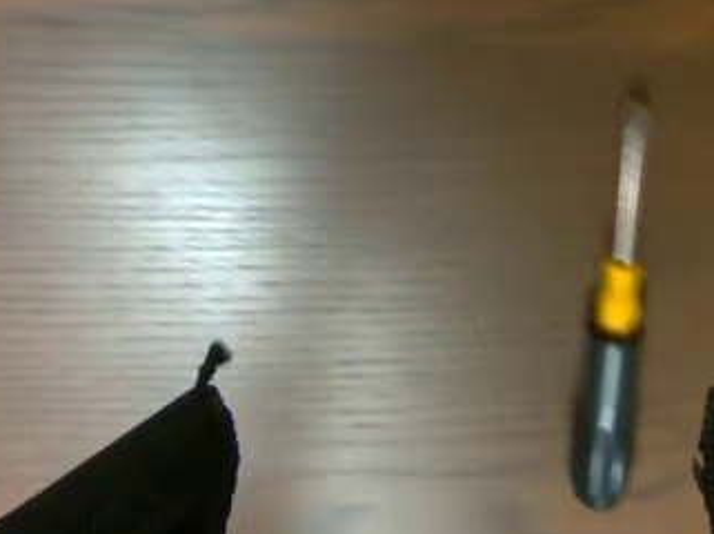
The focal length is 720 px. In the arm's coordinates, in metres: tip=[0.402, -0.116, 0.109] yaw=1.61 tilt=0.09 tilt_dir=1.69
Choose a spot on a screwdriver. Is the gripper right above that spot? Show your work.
Screwdriver: pixel (606, 419)
Going straight down, the gripper lands at: (425, 126)
Error right in the picture: about 0.057 m
Error up in the picture: about -0.098 m
Picture right, in the arm's axes = (cos(yaw), sin(yaw)) = (cos(1.61), sin(1.61)) = (-0.039, 0.999)
Picture up, in the arm's axes = (-sin(yaw), cos(yaw)) = (-0.999, -0.039)
Move = error right * picture right + error up * picture up = 0.057 * (-0.039, 0.999) + (-0.098) * (-0.999, -0.039) = (0.096, 0.061) m
Goal = tip + move = (0.402, -0.116) + (0.096, 0.061) = (0.498, -0.055) m
Distance to move = sqrt(0.096^2 + 0.061^2) = 0.114 m
Lined up (within 0.02 m)? 0.114 >= 0.02, so no
